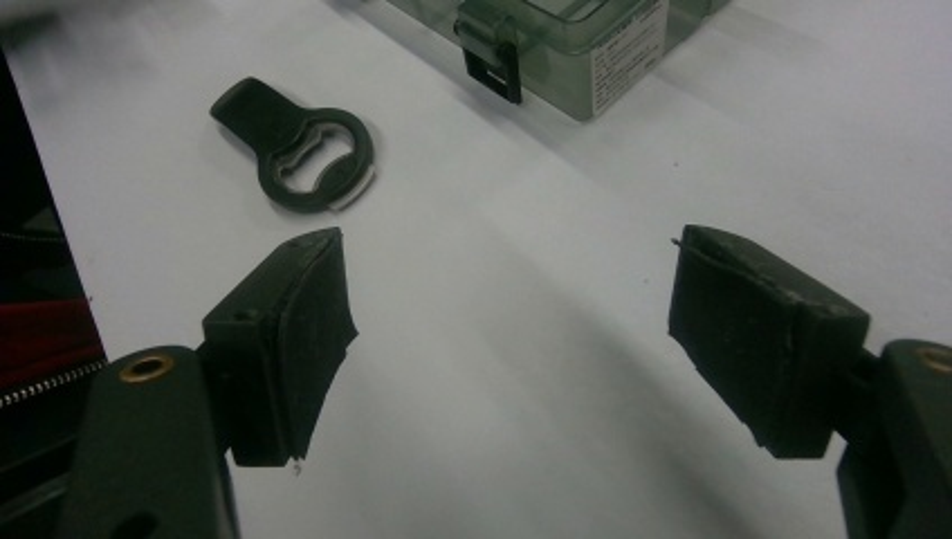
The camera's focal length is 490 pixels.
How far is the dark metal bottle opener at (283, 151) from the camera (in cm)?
19.1
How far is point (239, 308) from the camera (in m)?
0.071
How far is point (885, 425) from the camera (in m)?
0.061
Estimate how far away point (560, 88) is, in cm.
16.7
